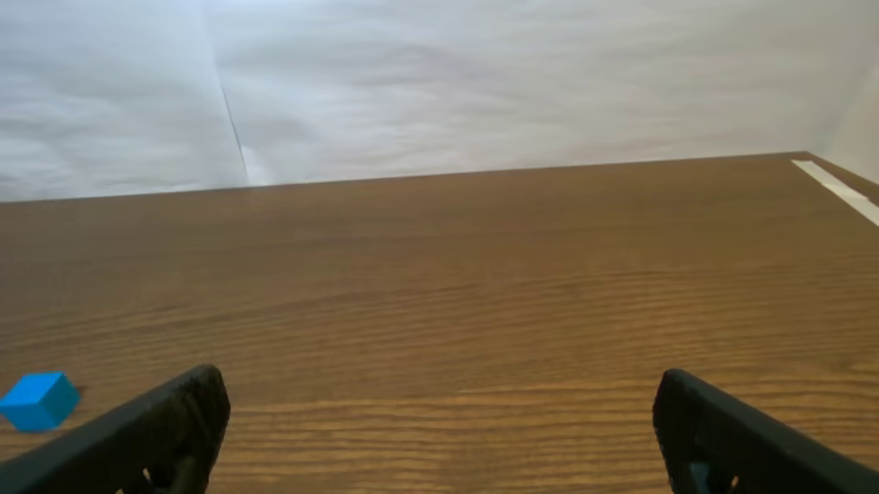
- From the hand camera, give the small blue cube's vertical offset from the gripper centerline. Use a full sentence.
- To line the gripper up with the small blue cube in its own frame, it must move 14.9 cm down.
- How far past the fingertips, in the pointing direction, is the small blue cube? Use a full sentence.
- Counting only the direction the gripper points, the small blue cube is ahead of the jaw tips by 13.2 cm.
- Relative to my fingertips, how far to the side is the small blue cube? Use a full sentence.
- To line the gripper up with the small blue cube, it needs to move 26.1 cm to the left.
